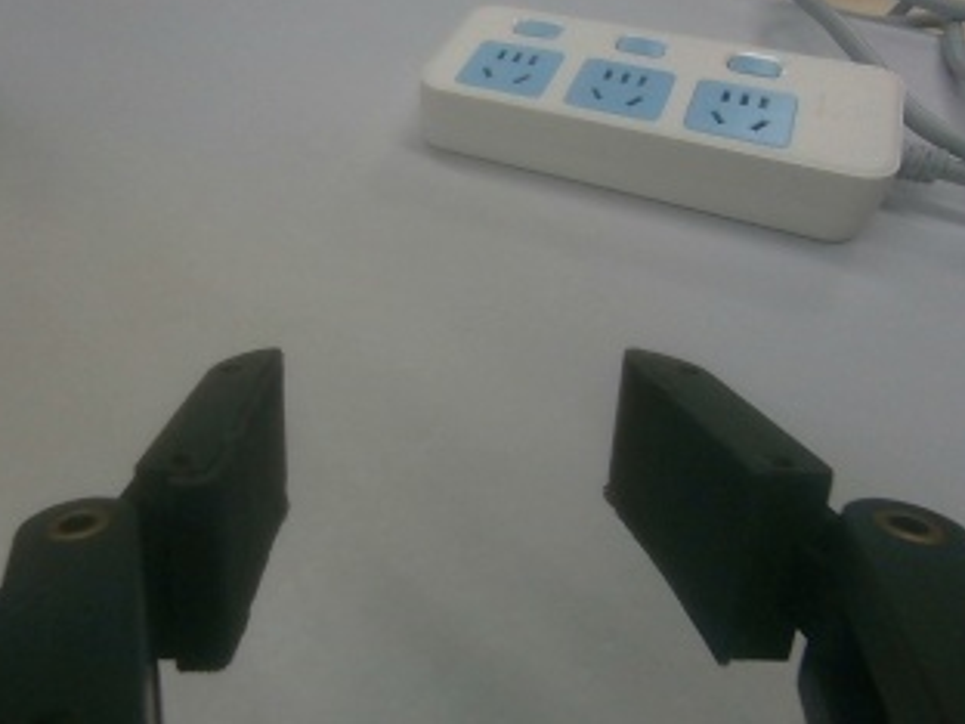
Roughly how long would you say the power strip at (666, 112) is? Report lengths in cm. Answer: about 16.2 centimetres
